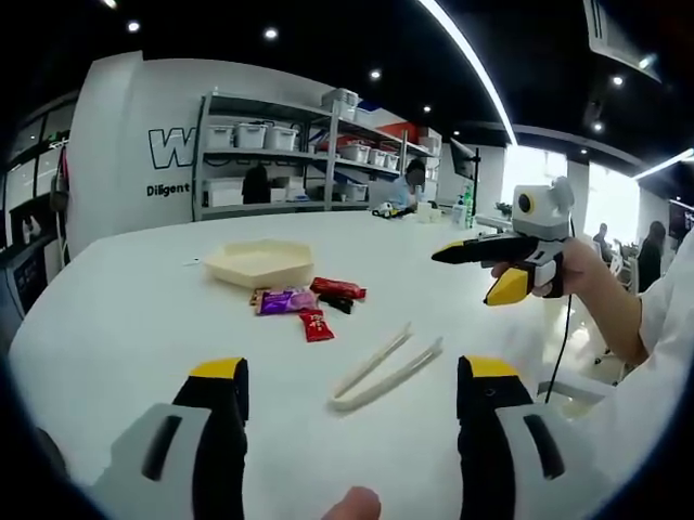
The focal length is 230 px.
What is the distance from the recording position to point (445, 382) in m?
0.183

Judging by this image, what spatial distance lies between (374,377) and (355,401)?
0.121 feet

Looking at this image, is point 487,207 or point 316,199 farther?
point 487,207

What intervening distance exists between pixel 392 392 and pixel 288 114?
2.842 metres

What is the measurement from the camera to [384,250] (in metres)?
0.618

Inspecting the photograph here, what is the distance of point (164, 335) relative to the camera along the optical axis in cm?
19.1

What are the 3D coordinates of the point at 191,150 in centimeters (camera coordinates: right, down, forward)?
(-176.7, -120.6, 184.6)

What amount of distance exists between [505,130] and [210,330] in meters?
5.311

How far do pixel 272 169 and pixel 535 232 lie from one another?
2.934m

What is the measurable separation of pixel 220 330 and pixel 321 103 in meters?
3.201

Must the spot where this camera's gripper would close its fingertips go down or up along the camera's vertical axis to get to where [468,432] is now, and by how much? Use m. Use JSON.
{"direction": "down", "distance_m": 0.017}

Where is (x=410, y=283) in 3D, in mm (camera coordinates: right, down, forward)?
(108, 44, 414)

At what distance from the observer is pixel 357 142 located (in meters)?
3.200

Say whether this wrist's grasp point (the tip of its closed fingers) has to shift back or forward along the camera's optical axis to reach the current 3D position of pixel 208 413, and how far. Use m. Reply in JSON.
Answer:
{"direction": "back", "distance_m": 0.069}

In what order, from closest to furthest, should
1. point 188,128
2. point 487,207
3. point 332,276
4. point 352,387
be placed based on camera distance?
point 352,387, point 332,276, point 188,128, point 487,207

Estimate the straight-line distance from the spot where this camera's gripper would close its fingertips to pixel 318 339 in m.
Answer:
0.123

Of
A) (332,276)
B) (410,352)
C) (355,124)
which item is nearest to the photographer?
(410,352)

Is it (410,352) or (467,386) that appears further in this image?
(410,352)

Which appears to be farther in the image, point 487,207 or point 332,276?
point 487,207

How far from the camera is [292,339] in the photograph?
0.772ft

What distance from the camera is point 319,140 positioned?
2803mm

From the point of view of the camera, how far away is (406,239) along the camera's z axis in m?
0.773

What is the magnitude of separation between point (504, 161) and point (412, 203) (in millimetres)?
3848

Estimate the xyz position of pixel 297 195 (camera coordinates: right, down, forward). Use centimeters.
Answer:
(-63.3, -74.6, 254.5)

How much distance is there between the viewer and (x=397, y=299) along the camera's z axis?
348 mm

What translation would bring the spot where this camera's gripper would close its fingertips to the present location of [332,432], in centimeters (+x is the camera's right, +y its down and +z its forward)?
(-1.2, 7.6, 0.7)

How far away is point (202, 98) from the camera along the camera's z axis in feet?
5.425
